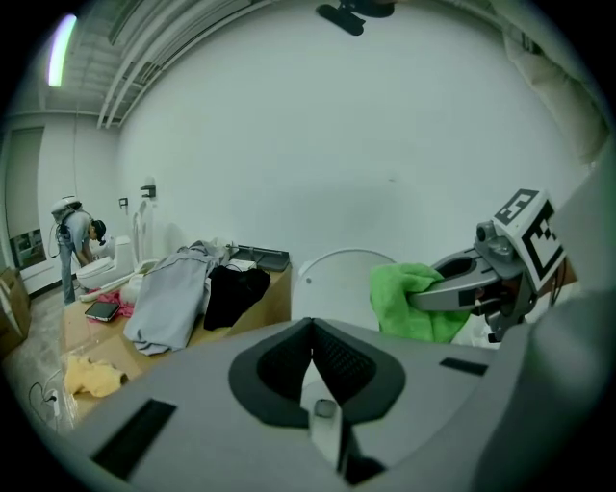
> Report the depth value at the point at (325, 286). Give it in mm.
384
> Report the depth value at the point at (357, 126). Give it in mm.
439
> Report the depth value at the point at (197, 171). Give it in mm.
680
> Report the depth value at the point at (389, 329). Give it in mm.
140
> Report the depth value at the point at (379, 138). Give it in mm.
432
